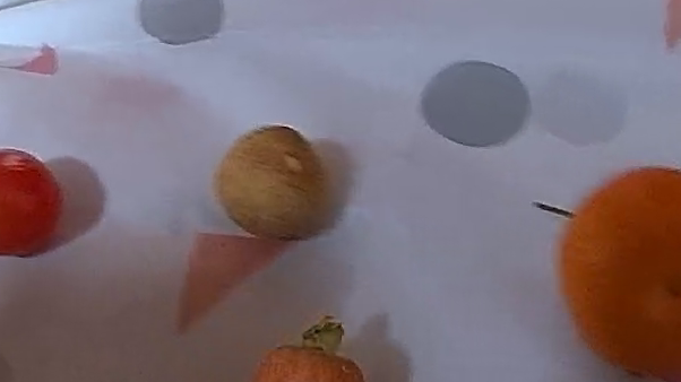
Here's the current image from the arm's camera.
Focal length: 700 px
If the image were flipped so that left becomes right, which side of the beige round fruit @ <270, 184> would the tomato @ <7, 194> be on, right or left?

Right

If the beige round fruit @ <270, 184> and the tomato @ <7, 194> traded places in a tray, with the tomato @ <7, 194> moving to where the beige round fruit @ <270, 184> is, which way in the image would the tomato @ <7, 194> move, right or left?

Right

